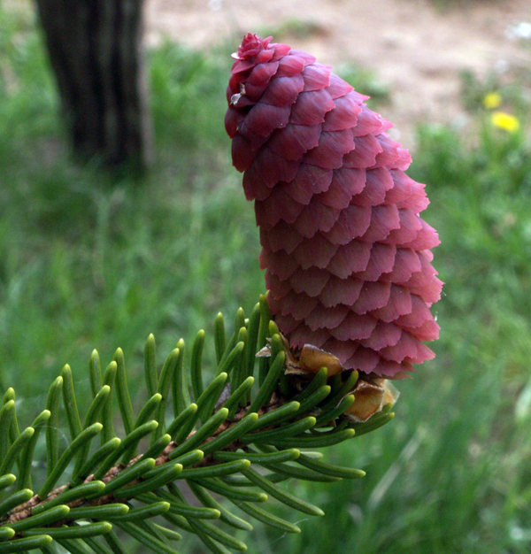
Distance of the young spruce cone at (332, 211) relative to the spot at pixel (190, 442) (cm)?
4.0
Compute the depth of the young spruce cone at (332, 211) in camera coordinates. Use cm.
13.5
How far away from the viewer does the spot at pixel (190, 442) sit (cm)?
14.0
